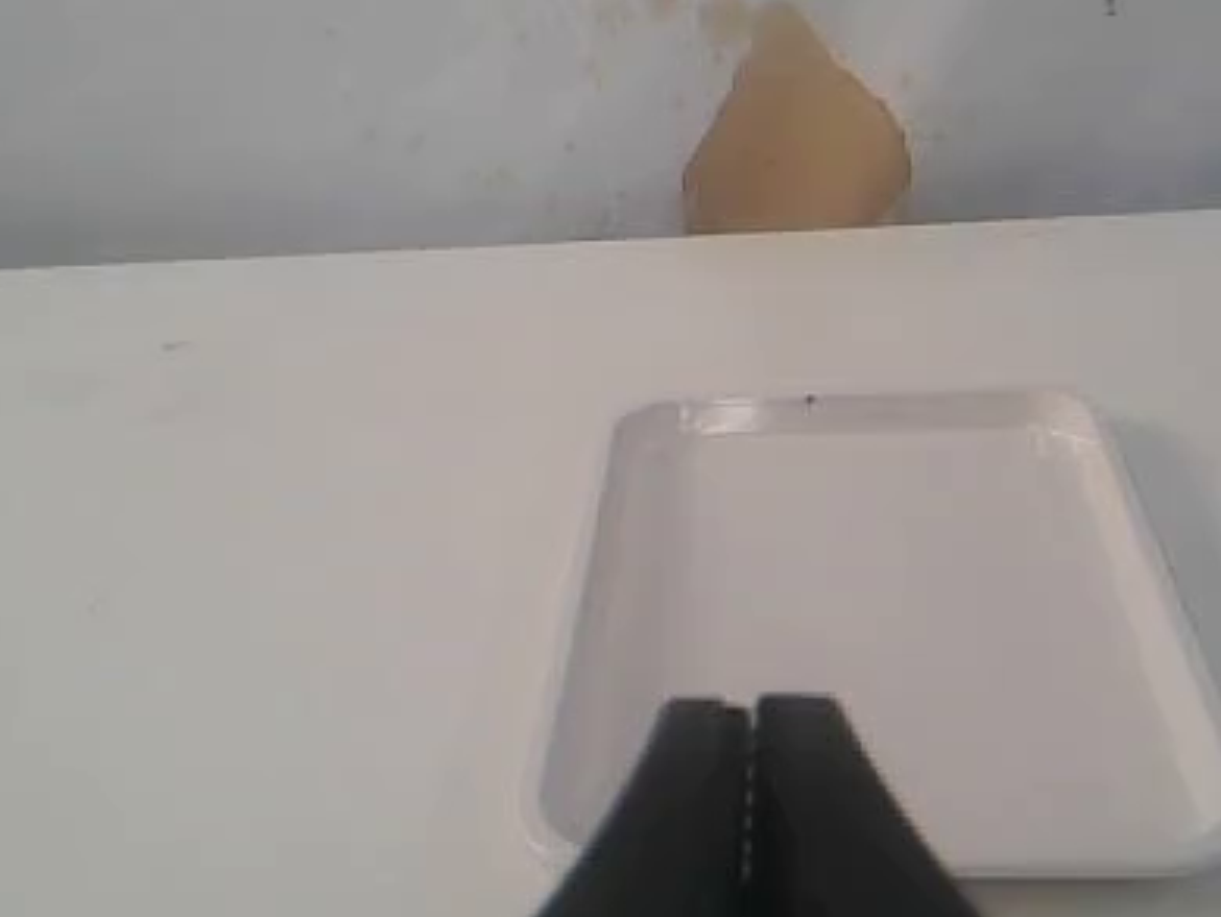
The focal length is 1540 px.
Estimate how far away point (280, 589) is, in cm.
48.2
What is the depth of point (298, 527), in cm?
51.4
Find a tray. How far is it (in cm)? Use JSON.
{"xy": [925, 558], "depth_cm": 47.9}
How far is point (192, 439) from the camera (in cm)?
57.2
